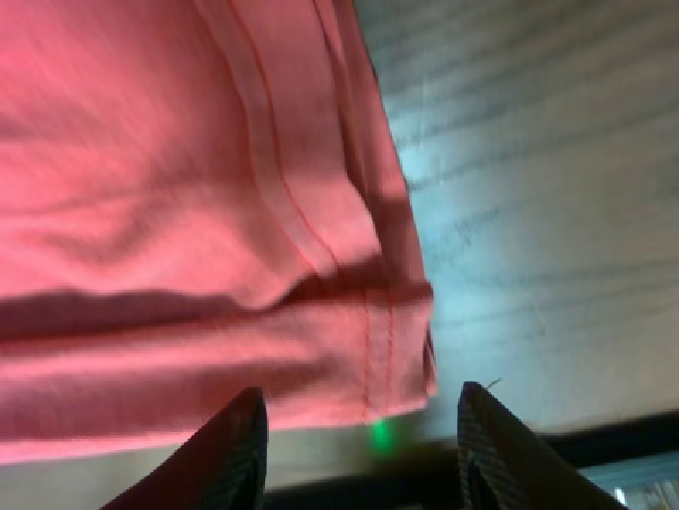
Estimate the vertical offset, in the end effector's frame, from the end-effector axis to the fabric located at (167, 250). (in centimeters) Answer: up by 2.7 centimeters
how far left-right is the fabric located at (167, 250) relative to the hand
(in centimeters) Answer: left by 4.5 centimeters
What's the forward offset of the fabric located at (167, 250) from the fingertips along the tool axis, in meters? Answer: 0.026 meters
